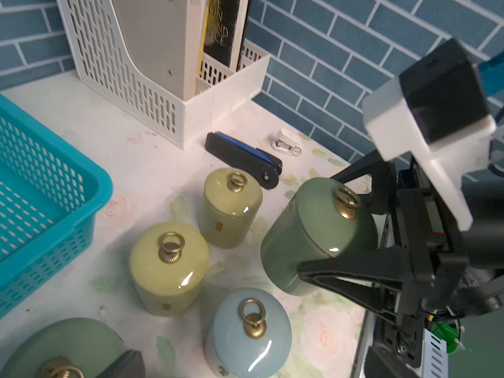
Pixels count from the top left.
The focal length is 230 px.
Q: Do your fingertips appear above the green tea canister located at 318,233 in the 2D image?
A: no
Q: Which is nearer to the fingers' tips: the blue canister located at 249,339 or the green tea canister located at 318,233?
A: green tea canister
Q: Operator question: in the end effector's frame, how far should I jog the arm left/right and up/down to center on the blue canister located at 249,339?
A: 0.004 m left and 0.102 m down
